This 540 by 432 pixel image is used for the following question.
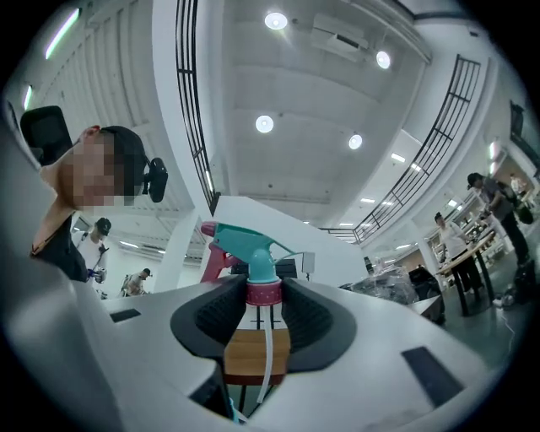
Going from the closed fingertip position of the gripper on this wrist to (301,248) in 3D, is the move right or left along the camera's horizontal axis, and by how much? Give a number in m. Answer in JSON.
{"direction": "right", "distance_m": 0.766}

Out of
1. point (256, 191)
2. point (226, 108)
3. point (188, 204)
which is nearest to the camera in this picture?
point (188, 204)

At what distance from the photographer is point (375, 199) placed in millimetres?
4680

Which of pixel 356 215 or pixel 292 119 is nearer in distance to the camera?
pixel 292 119

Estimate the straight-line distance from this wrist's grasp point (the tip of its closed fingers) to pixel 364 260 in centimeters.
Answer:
188.7

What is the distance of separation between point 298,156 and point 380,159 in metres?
3.29

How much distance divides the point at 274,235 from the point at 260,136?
124.84 inches

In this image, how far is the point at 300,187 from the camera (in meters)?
5.03

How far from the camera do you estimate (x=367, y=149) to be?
360.3 cm

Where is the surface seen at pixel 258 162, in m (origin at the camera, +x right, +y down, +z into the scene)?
(-0.292, -1.845, 4.363)

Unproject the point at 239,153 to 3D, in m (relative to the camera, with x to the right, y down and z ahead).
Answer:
(-0.964, -2.099, 4.162)

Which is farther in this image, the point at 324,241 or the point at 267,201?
the point at 267,201

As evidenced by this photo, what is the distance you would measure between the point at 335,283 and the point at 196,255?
14.331ft

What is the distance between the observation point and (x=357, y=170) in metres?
4.19

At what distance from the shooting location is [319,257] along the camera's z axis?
8.403 feet

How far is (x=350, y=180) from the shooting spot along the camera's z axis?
450.6cm

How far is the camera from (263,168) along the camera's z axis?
4.51 metres

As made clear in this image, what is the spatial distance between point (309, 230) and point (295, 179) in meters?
2.51

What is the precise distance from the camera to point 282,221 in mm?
3072

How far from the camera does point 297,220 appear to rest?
314.5cm

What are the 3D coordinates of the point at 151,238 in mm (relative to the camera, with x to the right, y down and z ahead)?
(-3953, 841, 3442)

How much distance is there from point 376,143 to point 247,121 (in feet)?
14.99

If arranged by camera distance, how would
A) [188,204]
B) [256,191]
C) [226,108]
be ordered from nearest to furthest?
[188,204]
[226,108]
[256,191]

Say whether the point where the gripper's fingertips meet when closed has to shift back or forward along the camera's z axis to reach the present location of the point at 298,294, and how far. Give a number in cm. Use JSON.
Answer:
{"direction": "back", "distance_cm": 3.1}

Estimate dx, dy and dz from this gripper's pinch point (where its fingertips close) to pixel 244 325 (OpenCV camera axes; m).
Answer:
(-0.354, 1.740, 1.538)

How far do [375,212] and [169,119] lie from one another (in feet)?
20.60
